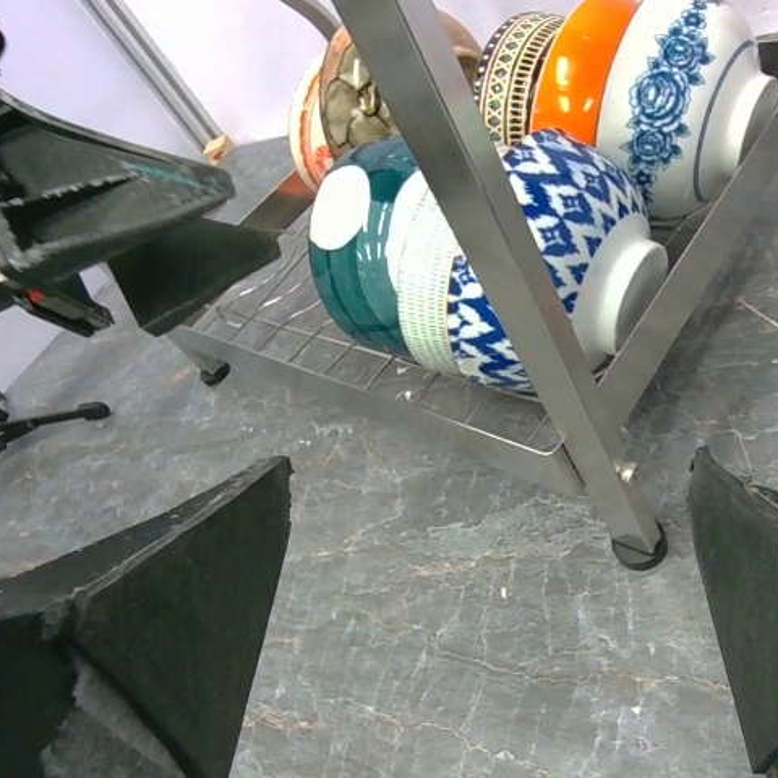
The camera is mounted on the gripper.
(1) In image terms, is the orange bowl at pixel (568, 98) left of the end effector? (Y/N)
Solution: N
(2) Question for the scene: gripper goes 110 mm ahead in its facing direction — is the orange bowl at pixel (568, 98) still beyond it? (Y/N)
Solution: Y
